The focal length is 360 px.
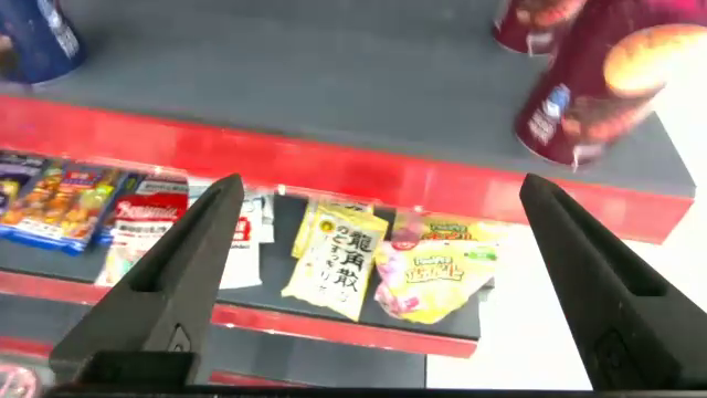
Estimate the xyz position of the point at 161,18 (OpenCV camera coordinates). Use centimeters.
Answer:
(-16.4, -15.8, 30.9)

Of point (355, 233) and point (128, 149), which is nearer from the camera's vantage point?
point (128, 149)

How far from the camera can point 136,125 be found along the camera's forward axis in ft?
0.757

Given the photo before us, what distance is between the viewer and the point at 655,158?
0.817 feet

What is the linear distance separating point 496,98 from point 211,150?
21.2 cm

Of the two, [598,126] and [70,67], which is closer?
[598,126]

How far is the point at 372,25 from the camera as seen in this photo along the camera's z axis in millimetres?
327

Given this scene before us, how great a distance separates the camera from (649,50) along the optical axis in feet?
0.566

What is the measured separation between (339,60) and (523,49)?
16.4cm

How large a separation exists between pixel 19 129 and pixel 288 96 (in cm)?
18.0

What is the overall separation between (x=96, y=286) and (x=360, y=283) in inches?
17.08

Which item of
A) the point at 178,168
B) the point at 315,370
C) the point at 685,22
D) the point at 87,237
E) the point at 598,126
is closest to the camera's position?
the point at 685,22

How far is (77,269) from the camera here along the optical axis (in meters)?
0.598

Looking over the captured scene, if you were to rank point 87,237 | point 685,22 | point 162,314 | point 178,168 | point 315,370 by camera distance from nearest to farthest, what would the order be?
point 162,314
point 685,22
point 178,168
point 87,237
point 315,370

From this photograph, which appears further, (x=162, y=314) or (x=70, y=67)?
(x=70, y=67)

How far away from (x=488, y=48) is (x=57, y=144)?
0.346m

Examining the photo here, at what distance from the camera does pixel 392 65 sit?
292 millimetres

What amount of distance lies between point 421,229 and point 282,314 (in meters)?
0.268

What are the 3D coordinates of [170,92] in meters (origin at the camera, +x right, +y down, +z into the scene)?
(-0.125, -0.075, 0.248)

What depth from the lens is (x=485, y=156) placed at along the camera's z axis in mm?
236

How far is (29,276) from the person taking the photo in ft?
1.928

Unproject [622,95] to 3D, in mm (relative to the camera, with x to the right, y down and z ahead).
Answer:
(146, -57, 192)

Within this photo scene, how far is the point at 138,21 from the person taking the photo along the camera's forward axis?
0.304 metres
